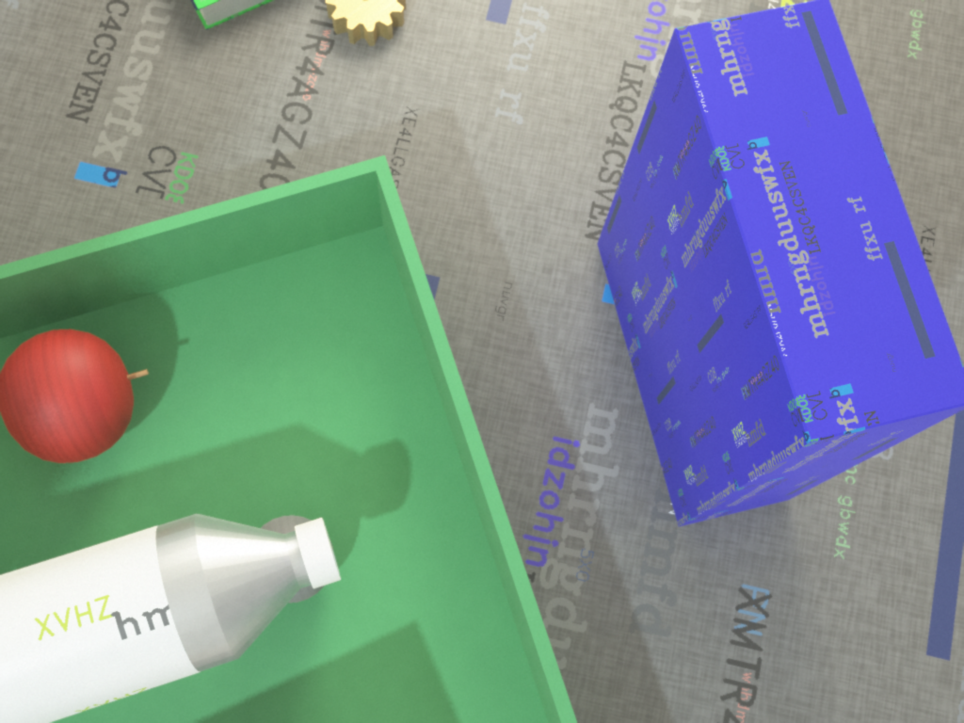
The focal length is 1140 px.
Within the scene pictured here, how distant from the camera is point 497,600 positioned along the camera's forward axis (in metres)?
0.584

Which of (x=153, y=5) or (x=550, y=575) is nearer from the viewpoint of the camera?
(x=550, y=575)

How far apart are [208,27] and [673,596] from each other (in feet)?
1.370

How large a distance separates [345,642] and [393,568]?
4.4cm

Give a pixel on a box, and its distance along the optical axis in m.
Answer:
(770, 269), 0.404 m

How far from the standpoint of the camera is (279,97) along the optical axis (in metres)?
0.660

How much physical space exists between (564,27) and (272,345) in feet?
0.844

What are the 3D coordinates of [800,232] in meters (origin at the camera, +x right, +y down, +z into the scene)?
(0.114, -0.046, 0.408)

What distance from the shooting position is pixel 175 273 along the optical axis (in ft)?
1.990

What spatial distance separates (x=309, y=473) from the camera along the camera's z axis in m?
0.598

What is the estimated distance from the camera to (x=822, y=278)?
40.3 cm

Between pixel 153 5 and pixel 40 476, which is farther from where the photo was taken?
pixel 153 5

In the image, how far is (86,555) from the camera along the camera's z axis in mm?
502

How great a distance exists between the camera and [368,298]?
62.5cm

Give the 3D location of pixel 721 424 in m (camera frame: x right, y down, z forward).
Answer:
(0.101, 0.026, 0.483)

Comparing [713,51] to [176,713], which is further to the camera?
[176,713]

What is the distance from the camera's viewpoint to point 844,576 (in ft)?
1.958

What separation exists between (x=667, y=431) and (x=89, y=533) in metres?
0.300
